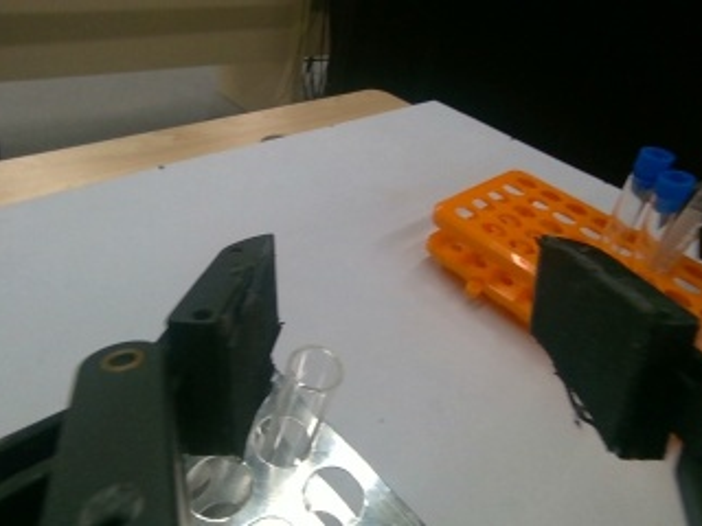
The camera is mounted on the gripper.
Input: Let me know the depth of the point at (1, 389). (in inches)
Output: Approximately 8.8 inches
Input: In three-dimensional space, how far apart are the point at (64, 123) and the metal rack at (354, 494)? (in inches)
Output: Approximately 77.3 inches
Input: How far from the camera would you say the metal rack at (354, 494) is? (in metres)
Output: Approximately 0.142 metres
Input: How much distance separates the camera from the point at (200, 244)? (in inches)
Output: Approximately 13.1 inches
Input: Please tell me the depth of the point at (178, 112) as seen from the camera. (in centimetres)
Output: Approximately 194.7 centimetres
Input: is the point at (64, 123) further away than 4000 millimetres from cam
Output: No
